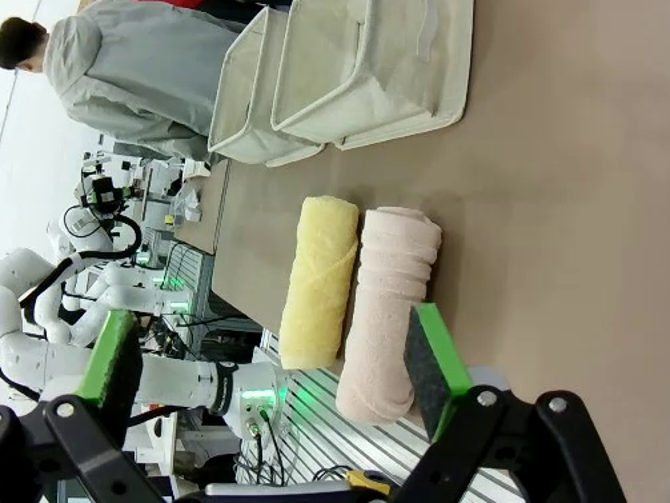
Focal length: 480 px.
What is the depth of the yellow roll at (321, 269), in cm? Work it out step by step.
Real span ≈ 22.0 cm
Edges: (304, 369), (334, 198)
Span in the image = √((334 − 304)² + (369 − 198)²) = 174 px
Depth = focal length × real span ÷ span in the image = 480 × 22.0 ÷ 174 = 60.7 cm
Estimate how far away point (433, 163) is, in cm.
51.3
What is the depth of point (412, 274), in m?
0.441
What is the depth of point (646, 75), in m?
0.279
